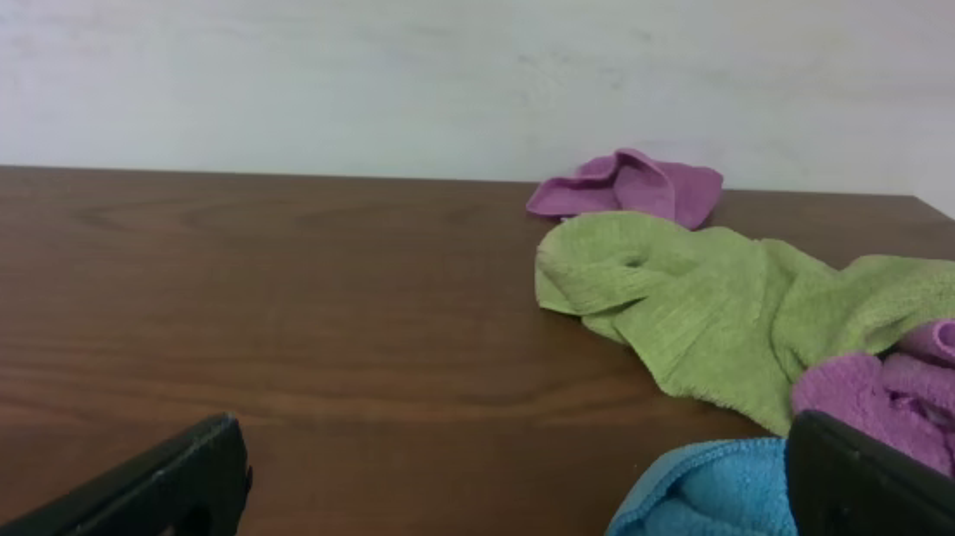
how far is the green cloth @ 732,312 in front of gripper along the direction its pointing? about 242mm
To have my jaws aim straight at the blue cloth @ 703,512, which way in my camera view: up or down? down
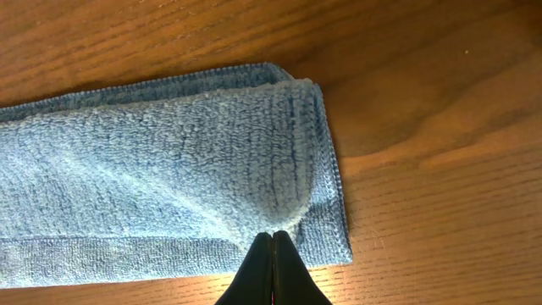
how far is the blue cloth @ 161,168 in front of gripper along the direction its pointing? about 35mm
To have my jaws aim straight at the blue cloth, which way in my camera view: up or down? up
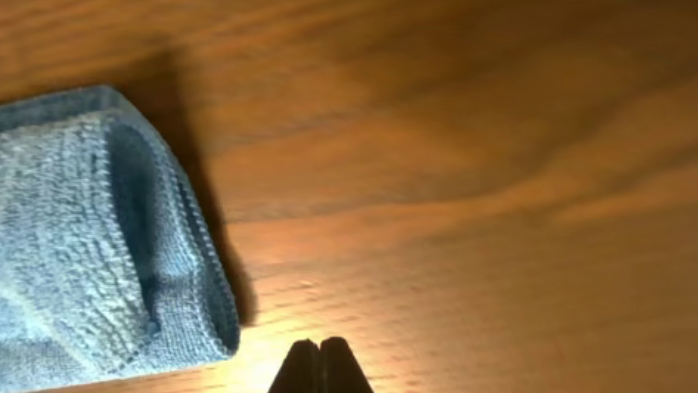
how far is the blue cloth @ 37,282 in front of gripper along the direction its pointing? about 51mm
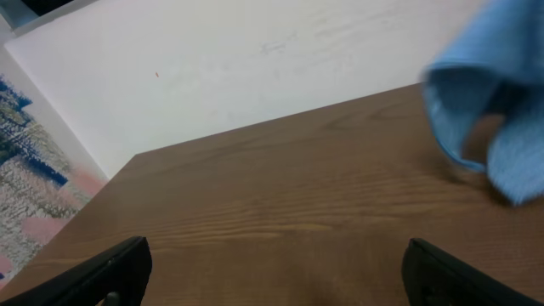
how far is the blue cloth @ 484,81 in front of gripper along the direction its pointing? about 179mm
